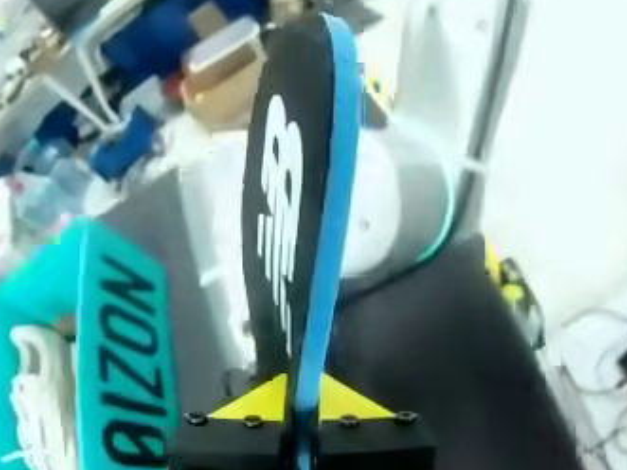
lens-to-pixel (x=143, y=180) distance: 77 inches.
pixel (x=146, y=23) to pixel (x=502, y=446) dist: 99 inches.
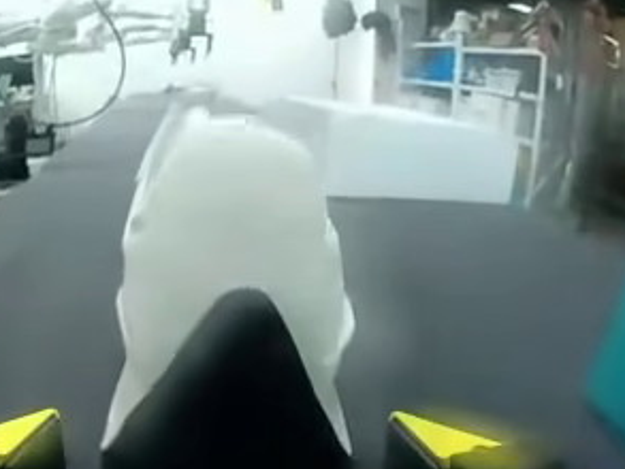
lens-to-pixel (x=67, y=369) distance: 7 inches.
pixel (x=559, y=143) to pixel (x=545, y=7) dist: 43 inches.
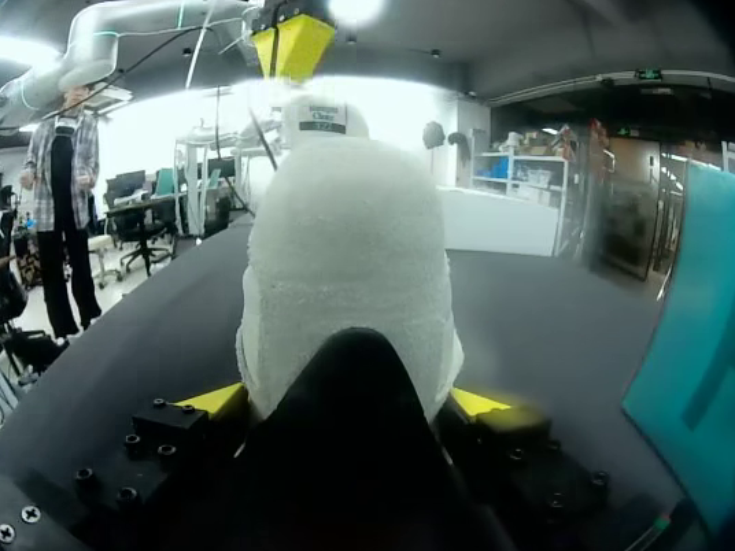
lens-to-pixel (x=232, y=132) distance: 63 inches.
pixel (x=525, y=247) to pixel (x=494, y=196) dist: 5 inches.
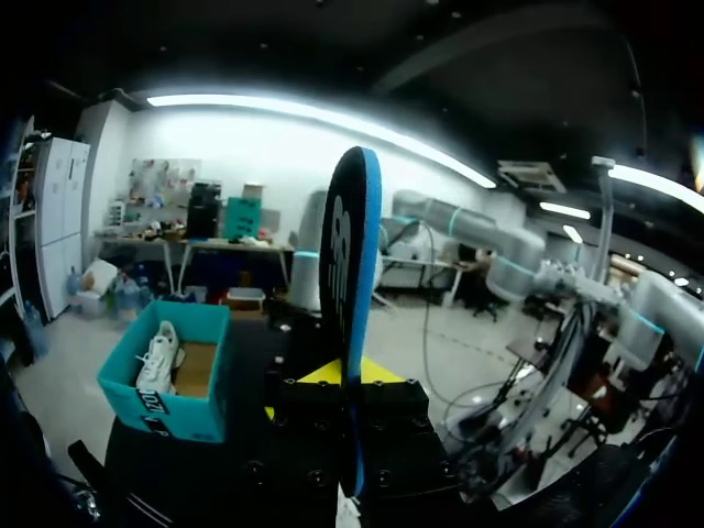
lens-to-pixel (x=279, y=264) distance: 113 inches.
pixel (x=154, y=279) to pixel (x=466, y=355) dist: 154 inches.
